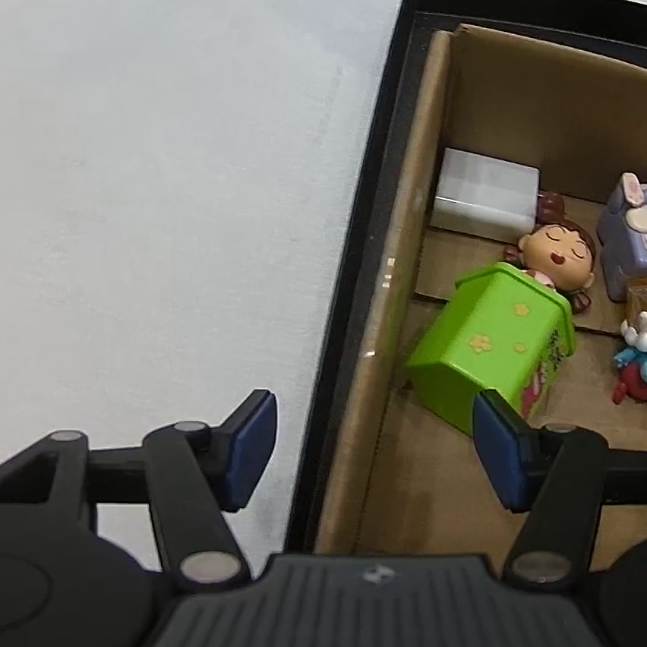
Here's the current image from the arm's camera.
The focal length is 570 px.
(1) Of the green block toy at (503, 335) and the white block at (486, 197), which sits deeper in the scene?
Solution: white block
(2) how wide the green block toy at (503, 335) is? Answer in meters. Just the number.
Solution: 0.051
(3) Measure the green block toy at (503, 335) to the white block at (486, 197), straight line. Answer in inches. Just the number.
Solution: 3.0
